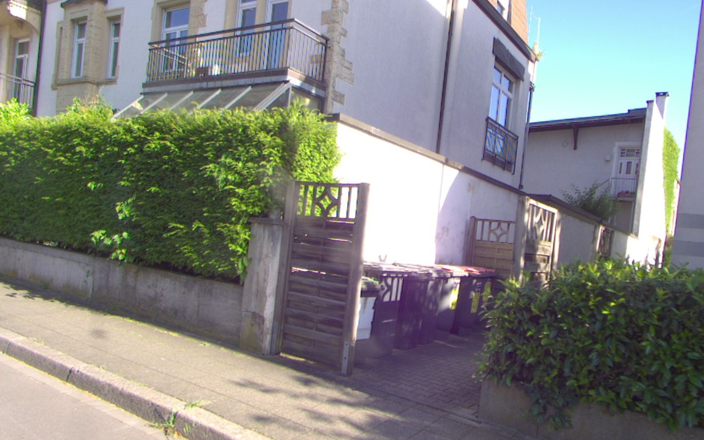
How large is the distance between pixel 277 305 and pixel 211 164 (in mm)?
1771

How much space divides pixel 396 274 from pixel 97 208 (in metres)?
4.41

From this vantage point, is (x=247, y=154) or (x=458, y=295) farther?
(x=458, y=295)

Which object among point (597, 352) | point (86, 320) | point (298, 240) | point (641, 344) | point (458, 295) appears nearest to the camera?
point (597, 352)

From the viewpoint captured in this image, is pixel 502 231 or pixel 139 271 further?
pixel 502 231

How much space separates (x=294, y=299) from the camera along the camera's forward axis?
573 centimetres

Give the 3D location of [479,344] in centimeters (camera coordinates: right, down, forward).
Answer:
(192, 180, 780)

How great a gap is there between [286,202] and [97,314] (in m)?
3.28

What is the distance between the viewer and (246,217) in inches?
237

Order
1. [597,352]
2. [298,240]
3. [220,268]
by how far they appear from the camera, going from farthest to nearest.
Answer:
1. [220,268]
2. [298,240]
3. [597,352]

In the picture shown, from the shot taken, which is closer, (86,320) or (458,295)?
(86,320)

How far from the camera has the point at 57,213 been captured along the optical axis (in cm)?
847

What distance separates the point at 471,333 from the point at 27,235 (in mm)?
7278

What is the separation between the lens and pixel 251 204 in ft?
19.5

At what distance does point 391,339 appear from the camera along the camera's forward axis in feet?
20.3

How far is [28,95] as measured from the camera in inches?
831

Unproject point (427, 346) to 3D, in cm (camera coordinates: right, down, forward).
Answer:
(104, 167, 718)

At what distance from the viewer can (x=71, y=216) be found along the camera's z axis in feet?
27.2

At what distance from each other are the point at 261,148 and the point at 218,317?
76.2 inches

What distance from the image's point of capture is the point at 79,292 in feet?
26.9

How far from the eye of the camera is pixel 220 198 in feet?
20.6

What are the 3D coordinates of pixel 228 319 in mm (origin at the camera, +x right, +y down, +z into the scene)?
(-1391, 1094, 6193)

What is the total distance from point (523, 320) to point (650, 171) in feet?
86.7
